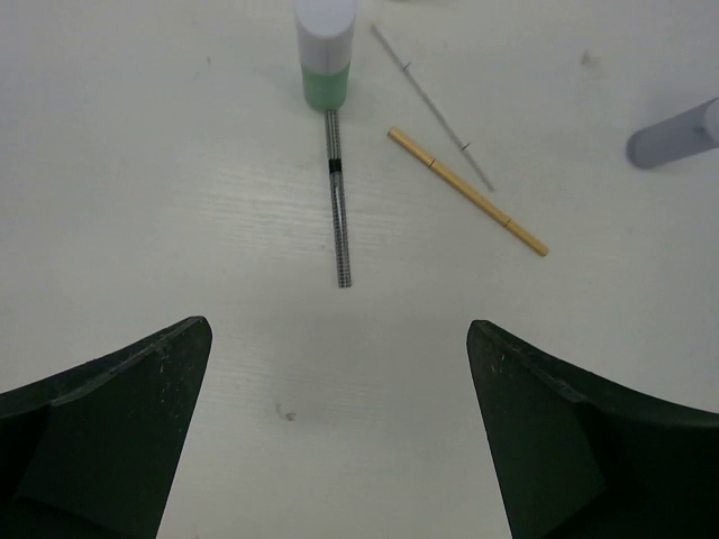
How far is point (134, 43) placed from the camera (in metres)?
0.309

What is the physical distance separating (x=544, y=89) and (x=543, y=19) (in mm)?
53

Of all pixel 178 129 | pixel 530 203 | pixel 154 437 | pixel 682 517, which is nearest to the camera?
pixel 682 517

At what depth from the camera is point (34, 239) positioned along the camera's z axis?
310 mm

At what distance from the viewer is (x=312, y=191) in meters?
0.323

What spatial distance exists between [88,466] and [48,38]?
34.3 centimetres

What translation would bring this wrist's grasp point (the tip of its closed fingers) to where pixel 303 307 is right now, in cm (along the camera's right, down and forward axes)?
(-3.3, 0.6, 17.7)

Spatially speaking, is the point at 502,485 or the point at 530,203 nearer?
the point at 502,485

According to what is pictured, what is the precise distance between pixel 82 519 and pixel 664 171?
41.6 centimetres

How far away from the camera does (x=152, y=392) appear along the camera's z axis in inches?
4.28

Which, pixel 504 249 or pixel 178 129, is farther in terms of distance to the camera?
pixel 504 249

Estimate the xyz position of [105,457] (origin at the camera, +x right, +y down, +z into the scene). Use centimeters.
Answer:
(-5.1, 3.7, 8.9)

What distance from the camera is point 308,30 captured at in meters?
0.209

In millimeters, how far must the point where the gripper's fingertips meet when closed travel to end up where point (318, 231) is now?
184

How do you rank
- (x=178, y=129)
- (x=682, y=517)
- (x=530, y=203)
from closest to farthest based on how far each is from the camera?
(x=682, y=517)
(x=178, y=129)
(x=530, y=203)

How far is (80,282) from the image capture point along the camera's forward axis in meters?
0.313

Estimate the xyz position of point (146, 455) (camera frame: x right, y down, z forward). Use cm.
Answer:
(-5.1, 4.3, 10.6)

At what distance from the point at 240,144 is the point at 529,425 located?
0.283m

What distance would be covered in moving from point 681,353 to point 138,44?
478 millimetres

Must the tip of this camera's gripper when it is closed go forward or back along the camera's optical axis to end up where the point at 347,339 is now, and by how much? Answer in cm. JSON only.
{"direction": "forward", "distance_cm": 18.1}

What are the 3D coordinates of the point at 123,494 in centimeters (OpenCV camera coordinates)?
(-5.1, 4.8, 9.6)

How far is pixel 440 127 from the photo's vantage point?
32.9 cm

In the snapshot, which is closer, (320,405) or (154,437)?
(154,437)

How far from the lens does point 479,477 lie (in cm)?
34.3

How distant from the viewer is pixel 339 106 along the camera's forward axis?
320mm

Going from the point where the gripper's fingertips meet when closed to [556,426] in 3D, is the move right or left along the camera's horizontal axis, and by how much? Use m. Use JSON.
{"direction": "right", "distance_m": 0.045}

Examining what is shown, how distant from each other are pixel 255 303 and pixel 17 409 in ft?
0.829
